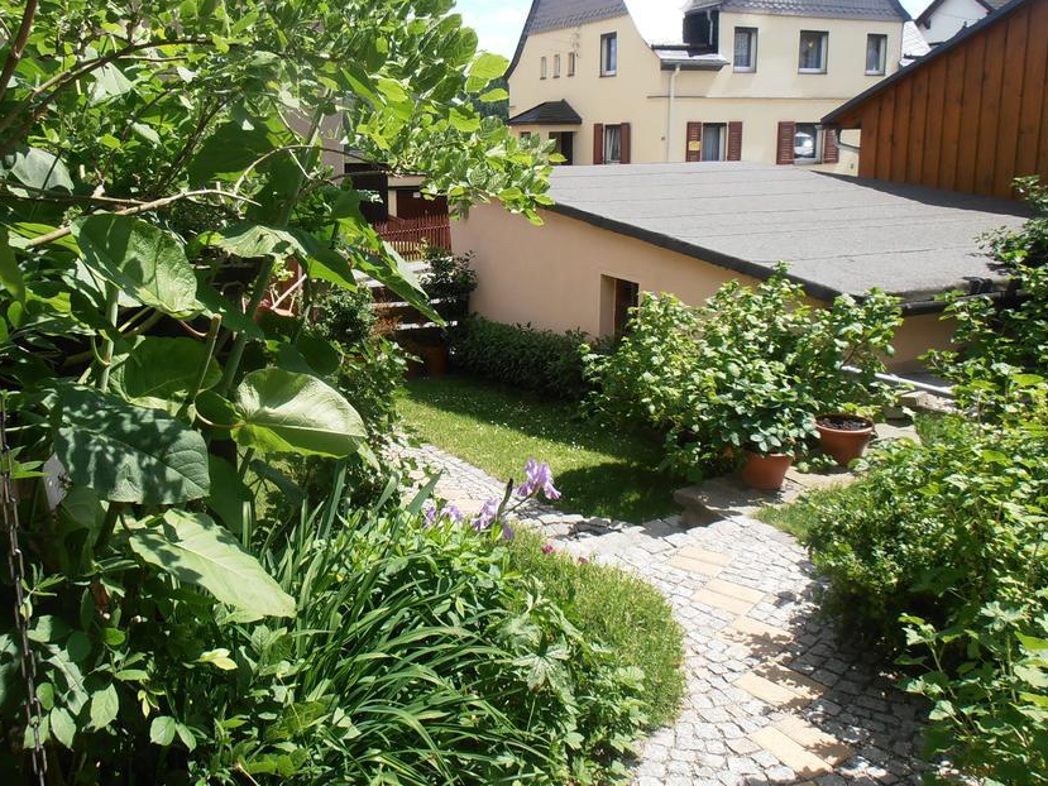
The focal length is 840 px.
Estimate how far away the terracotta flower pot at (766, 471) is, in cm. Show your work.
Endpoints: (741, 470), (788, 470)
Physical span ≈ 34.3 cm
Span in the image = 788 - 741 = 47 px
Distance = focal length · physical span / span in the image = 840 · 34.3 / 47 = 613.0 cm
